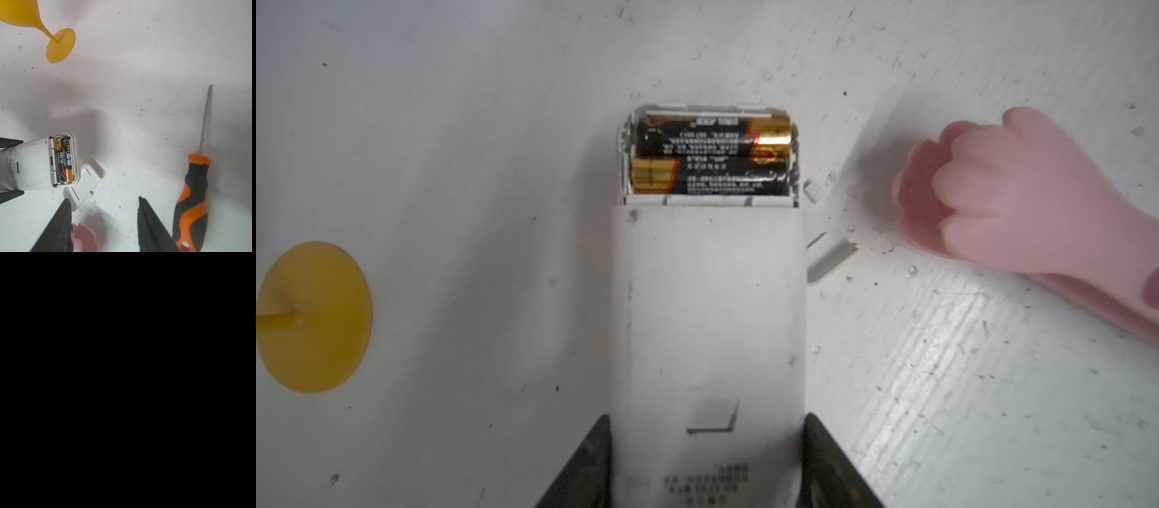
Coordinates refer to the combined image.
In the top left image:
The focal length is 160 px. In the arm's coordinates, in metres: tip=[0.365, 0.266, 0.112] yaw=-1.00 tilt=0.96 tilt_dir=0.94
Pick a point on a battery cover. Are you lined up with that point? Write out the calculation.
Battery cover: at (86, 181)
Going straight down, the gripper lands at: (145, 196)
Error right in the image ≈ -0.075 m
Error up in the image ≈ 0.016 m
Image right, in the arm's axes = (cos(yaw), sin(yaw)) = (cos(-1.00), sin(-1.00)) = (0.540, -0.841)
Image up, in the arm's axes = (-sin(yaw), cos(yaw)) = (0.841, 0.540)
Move = error right × image right + error up × image up = -0.075 × (0.540, -0.841) + 0.016 × (0.841, 0.540) = (-0.027, 0.072) m
New position = tip + move = (0.365, 0.266) + (-0.027, 0.072) = (0.338, 0.338) m
Length of the move = √((-0.027)² + 0.072²) = 0.077 m
Lined up (within 0.02 m)? 0.077 ≥ 0.02, so no
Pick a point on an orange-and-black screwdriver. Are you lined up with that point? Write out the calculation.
Orange-and-black screwdriver: at (190, 206)
Going straight down, the gripper lands at: (145, 196)
Error right in the image ≈ 0.043 m
Error up in the image ≈ -0.005 m
Image right, in the arm's axes = (cos(yaw), sin(yaw)) = (cos(-1.00), sin(-1.00)) = (0.540, -0.841)
Image up, in the arm's axes = (-sin(yaw), cos(yaw)) = (0.841, 0.540)
Move = error right × image right + error up × image up = 0.043 × (0.540, -0.841) + (-0.005) × (0.841, 0.540) = (0.019, -0.039) m
New position = tip + move = (0.365, 0.266) + (0.019, -0.039) = (0.384, 0.227) m
Length of the move = √(0.019² + (-0.039)²) = 0.043 m
Lined up (within 0.02 m)? 0.043 ≥ 0.02, so no
